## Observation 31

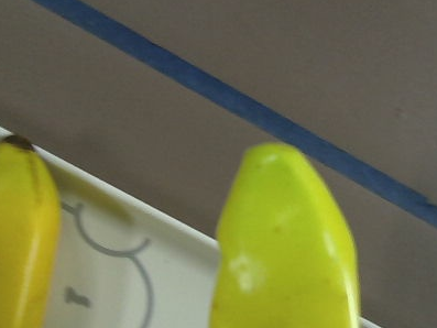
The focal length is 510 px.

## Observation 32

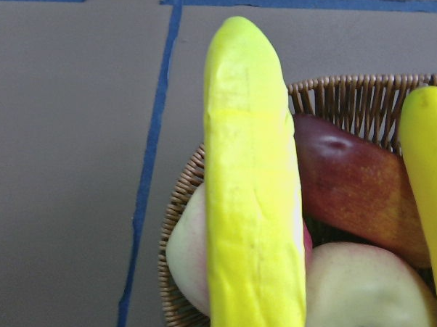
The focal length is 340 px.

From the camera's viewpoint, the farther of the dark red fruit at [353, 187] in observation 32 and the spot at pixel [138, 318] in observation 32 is the spot at pixel [138, 318] in observation 32.
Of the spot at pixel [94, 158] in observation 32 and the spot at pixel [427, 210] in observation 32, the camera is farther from the spot at pixel [94, 158] in observation 32.
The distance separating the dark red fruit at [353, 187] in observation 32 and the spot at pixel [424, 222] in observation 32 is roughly 3.7 cm.
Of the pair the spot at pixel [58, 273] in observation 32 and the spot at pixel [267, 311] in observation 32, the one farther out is the spot at pixel [58, 273] in observation 32.
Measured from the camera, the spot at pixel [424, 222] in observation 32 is 16.4 cm away.
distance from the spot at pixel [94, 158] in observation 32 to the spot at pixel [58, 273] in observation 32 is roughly 10.1 cm
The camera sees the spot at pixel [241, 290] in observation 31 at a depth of 11.0 cm.
